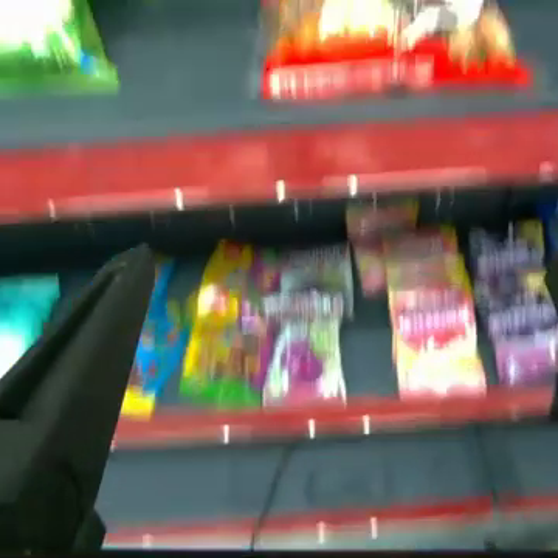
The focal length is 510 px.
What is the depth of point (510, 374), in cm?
65.9
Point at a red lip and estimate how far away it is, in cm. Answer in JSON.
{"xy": [285, 163], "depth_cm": 32.6}
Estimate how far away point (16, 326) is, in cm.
70.1
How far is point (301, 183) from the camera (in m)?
0.33
